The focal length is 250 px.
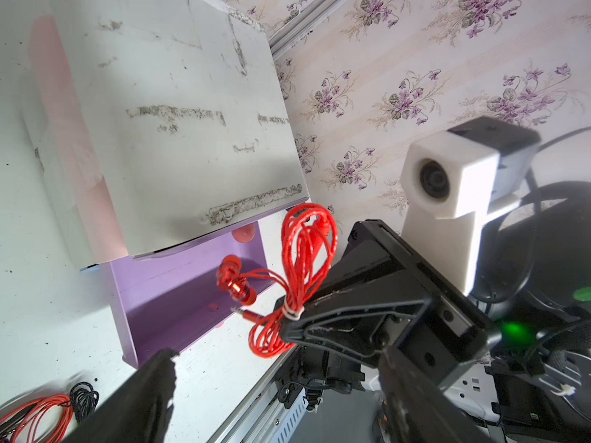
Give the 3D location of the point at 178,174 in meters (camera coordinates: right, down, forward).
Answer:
(-0.079, -0.030, 0.163)

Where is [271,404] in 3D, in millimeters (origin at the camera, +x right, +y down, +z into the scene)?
(-47, 328, 478)

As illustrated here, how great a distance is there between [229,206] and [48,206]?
0.24m

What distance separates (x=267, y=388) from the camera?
0.48 m

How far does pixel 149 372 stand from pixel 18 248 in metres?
0.30

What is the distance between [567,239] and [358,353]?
0.15m

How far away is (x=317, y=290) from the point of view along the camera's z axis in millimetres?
148

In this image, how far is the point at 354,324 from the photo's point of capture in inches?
6.45

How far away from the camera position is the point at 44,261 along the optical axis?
25.7cm

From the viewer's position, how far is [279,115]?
27.5cm

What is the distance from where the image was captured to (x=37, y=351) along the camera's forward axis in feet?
0.79

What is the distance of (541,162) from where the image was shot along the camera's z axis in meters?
0.56

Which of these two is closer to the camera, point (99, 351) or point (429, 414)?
point (429, 414)

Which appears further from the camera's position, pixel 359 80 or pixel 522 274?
pixel 359 80

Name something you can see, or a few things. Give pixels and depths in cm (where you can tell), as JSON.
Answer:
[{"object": "wired earphones", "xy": [306, 249], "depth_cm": 12.2}, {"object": "open purple drawer", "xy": [174, 295]}]

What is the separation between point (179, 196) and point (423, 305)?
0.16 metres

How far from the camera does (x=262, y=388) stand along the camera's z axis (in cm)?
46.8
